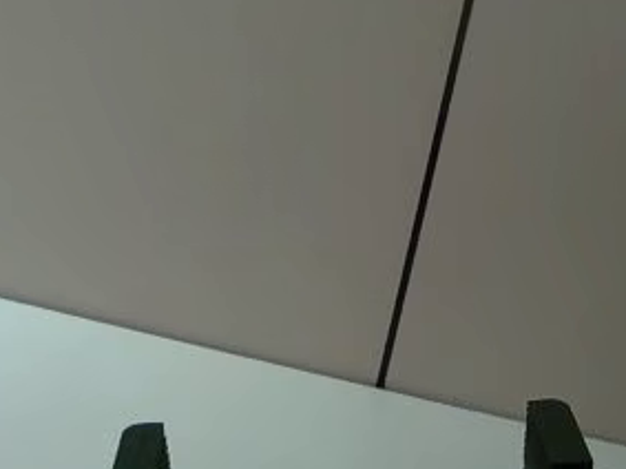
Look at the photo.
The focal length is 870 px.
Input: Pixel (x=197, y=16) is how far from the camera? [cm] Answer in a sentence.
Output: Relative to the camera, pixel (x=197, y=16) sits at a depth of 42 cm.
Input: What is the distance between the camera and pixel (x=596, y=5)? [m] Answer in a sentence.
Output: The camera sees pixel (x=596, y=5) at a depth of 0.38 m.
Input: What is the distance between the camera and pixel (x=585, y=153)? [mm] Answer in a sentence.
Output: From the viewpoint of this photo, pixel (x=585, y=153) is 411 mm away.
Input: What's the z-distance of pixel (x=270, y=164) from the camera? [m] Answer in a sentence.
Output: Along the camera's viewing axis, pixel (x=270, y=164) is 0.45 m out.
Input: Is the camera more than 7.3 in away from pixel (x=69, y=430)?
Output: yep
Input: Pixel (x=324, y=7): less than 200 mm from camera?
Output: nope
